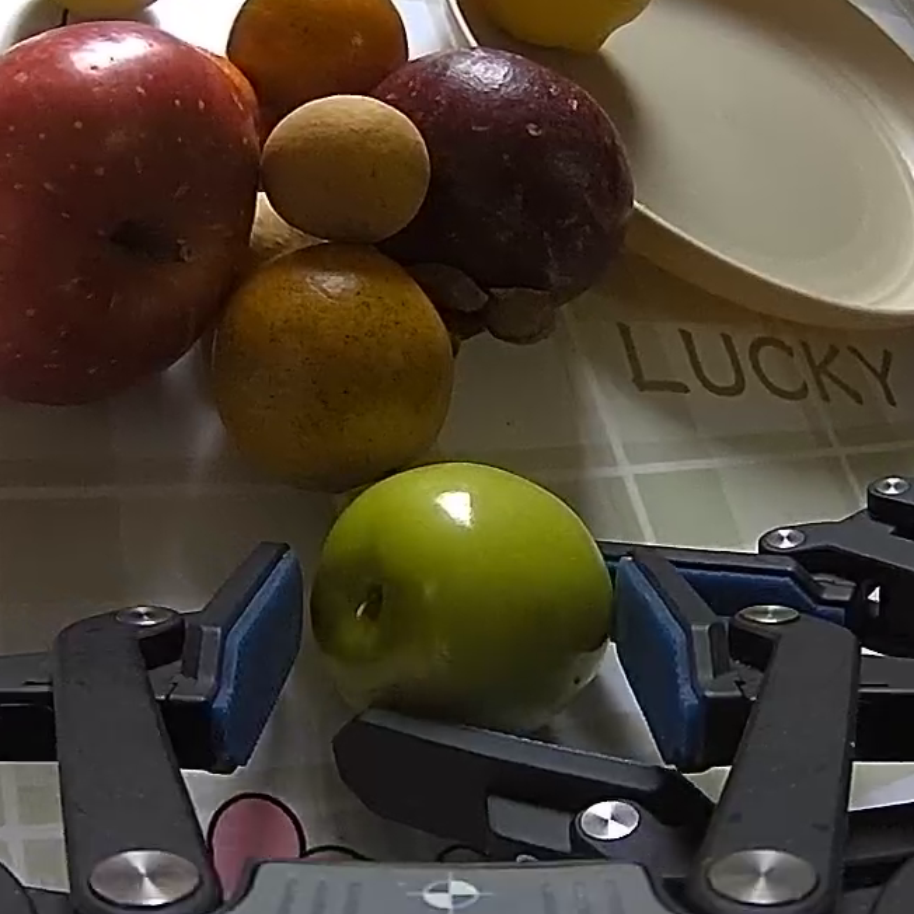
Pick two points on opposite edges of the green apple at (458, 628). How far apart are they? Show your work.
Actual size ≈ 3.6 cm
Edges: (445, 718), (483, 464)
Size in the image = sqrt((483 - 445)^2 + (718 - 464)^2) = 257 px
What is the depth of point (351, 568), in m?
0.142
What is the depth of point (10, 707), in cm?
9.0
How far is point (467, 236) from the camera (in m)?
0.193
